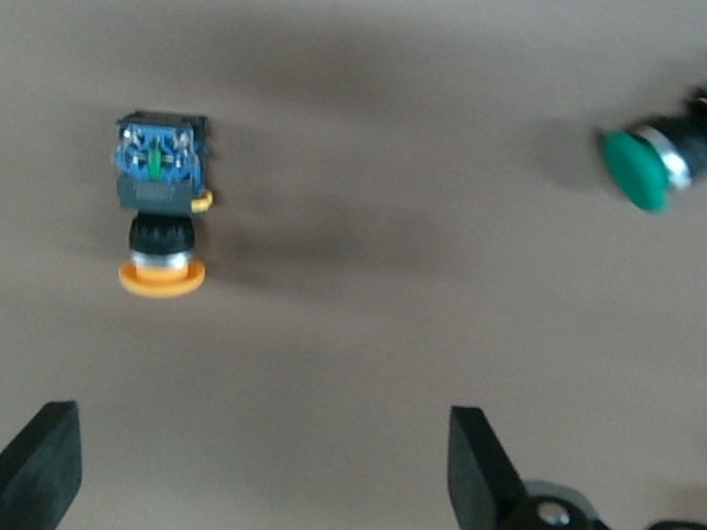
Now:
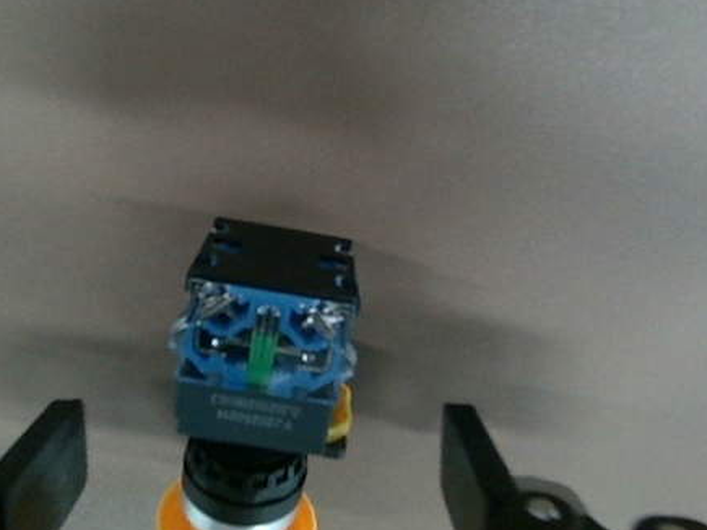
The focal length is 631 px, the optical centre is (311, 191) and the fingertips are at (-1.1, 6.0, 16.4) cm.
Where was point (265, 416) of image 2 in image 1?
[159, 193]
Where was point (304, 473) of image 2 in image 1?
[193, 235]
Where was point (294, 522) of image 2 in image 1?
[190, 263]
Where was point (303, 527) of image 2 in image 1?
[196, 268]
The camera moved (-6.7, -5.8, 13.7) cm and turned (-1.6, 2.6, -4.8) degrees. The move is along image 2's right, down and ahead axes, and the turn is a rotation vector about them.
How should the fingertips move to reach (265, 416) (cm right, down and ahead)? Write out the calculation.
Match in image 1: (159, 193)
Lens distortion: small
Without the rotation = (159, 193) rotated by (1.6, -2.6, 4.8) degrees = (129, 161)
Disparity in y = 161 - 416 = -255 px
Pixels from centre = 161 - 191 = -30 px
Depth = (focal length * move down - pixels from centre * move ahead) / disparity = (631 * (-5.8) - (-30) * 13.7) / (-255) = (-3659.8 - (-411)) / (-255) = -3248.8 / (-255) = 12.7 cm
Right of the camera = (x - centre x) * depth / focal length = (265 - 311) * 12.7 / 631 = -0.9 cm
Down from the camera = (y - centre y) * depth / focal length = (416 - 191) * 12.7 / 631 = 4.5 cm
Offset = (right, down, depth) - fingertips = (-0.9, 4.5, 12.7) - (-1.1, 6.0, 16.4) = (0.2, -1.5, -3.7) cm
Would the fingertips close on that exact spot? no
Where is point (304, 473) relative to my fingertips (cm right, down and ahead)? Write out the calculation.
Match in image 1: (193, 235)
Lens distortion: small
Without the rotation = (193, 235) rotated by (1.6, -2.6, 4.8) degrees = (161, 206)
Disparity in y = 206 - 473 = -267 px
Pixels from centre = 206 - 191 = 15 px
Depth = (focal length * move down - pixels from centre * move ahead) / disparity = (631 * (-5.8) - 15 * 13.7) / (-267) = (-3659.8 - 205.5) / (-267) = -3865.3 / (-267) = 14.5 cm
Right of the camera = (x - centre x) * depth / focal length = (304 - 311) * 14.5 / 631 = -0.2 cm
Down from the camera = (y - centre y) * depth / focal length = (473 - 191) * 14.5 / 631 = 6.5 cm
Offset = (right, down, depth) - fingertips = (-0.2, 6.5, 14.5) - (-1.1, 6.0, 16.4) = (0.9, 0.5, -1.9) cm
Would the fingertips close on that exact spot? yes
